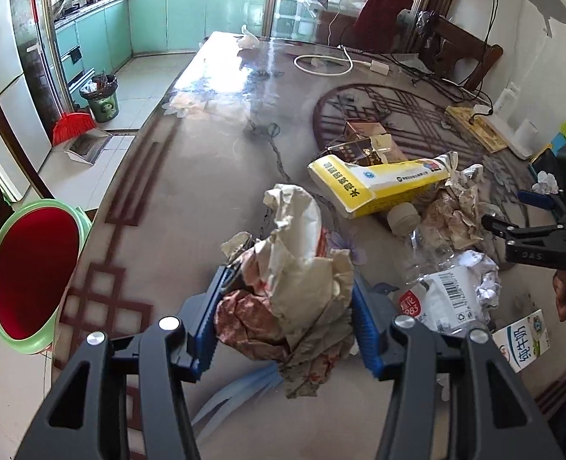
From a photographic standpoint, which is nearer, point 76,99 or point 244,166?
point 244,166

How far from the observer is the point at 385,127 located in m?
0.371

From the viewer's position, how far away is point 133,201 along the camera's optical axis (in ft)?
0.777

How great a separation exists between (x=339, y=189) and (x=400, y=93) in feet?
1.330

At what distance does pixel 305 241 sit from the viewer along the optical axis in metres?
0.095

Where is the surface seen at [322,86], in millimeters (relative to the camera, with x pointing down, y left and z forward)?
(-256, -71, 417)

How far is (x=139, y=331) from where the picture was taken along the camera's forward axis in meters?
0.174

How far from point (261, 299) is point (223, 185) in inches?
7.60

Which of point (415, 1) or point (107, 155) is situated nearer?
point (415, 1)

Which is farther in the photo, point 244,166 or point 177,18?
point 177,18

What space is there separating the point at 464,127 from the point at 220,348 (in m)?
0.604

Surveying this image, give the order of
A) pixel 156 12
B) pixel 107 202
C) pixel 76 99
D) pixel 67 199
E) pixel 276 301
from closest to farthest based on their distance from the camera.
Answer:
pixel 276 301 < pixel 107 202 < pixel 67 199 < pixel 76 99 < pixel 156 12

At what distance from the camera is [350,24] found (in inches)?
32.99

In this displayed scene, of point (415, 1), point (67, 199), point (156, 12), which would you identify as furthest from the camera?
point (156, 12)

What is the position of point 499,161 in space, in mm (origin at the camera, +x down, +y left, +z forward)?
(-131, -454, 397)

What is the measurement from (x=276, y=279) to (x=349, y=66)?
58.9 centimetres

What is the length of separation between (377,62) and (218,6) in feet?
7.176

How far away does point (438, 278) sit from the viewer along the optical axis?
178 mm

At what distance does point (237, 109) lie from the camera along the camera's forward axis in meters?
0.341

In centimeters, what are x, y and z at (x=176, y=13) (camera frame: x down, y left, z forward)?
(-200.1, 103.6, 169.2)

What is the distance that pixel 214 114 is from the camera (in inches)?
12.94

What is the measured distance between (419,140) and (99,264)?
462 millimetres

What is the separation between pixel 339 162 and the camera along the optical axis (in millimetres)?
240
